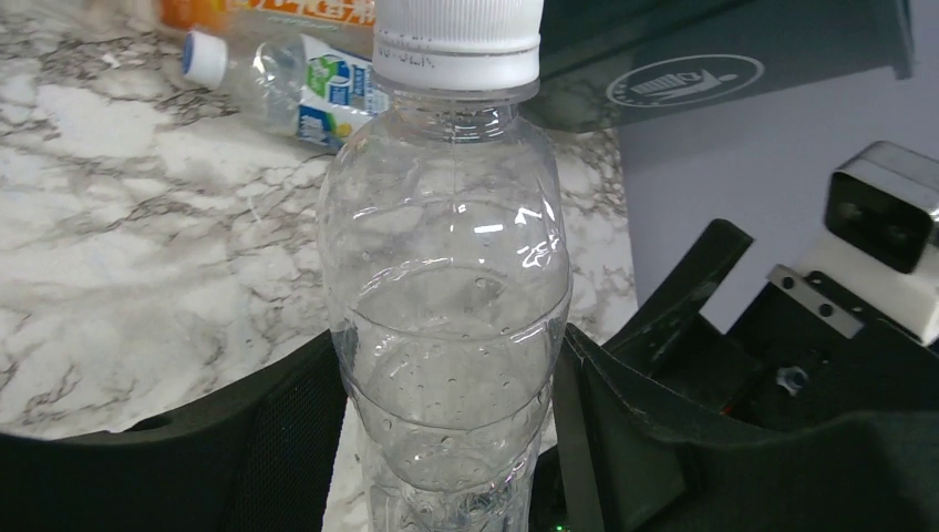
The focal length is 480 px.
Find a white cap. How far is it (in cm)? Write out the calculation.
Location: (454, 44)
Edge pixels: (375, 45), (538, 45)
Span in the image = 538 − 375 = 163 px
True span ≈ 3.2 cm
Distance from the camera = focal length × true span / span in the image = 480 × 3.2 / 163 = 9.4 cm
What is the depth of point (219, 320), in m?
0.330
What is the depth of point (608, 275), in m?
0.704
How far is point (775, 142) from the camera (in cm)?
64.3
